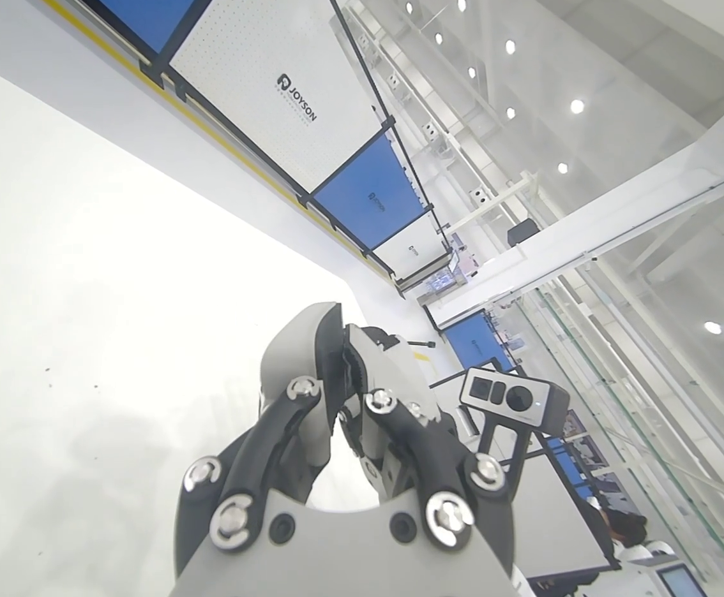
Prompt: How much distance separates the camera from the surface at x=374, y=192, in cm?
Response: 267.5 cm

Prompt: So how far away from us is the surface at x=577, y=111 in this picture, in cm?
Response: 379.3 cm

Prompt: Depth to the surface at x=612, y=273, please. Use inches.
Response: 176.8 in

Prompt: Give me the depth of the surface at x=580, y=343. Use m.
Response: 4.870 m

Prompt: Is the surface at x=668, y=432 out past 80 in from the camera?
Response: yes

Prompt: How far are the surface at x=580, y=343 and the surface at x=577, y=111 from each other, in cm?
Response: 331.9 cm

